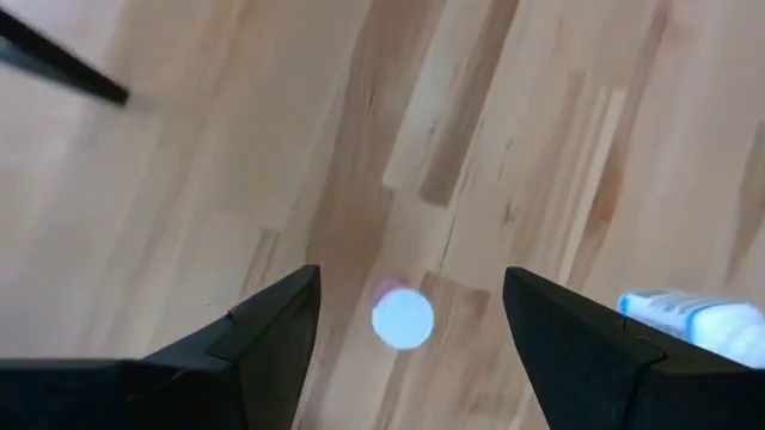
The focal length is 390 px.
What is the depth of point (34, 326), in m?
0.222
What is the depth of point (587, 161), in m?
0.249
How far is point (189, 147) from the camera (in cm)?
23.0
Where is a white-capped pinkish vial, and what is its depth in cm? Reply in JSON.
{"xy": [402, 317], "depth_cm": 17.5}
